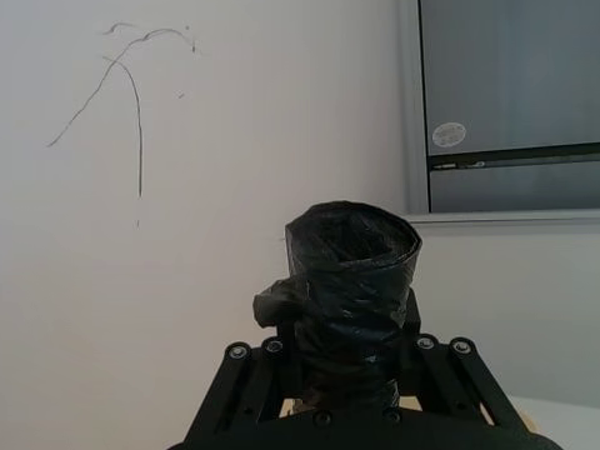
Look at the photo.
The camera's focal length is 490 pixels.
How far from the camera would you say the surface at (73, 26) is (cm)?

It's roughly 31.7 centimeters from the lens.

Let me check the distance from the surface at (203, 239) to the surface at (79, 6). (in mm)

That's roughly 196 millimeters.

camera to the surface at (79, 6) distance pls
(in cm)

It's roughly 32.0 centimeters from the lens.

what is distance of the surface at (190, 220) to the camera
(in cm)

Roughly 42.0 centimeters.

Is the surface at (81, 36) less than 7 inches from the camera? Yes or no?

No.

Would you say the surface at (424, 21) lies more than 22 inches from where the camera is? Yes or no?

Yes.

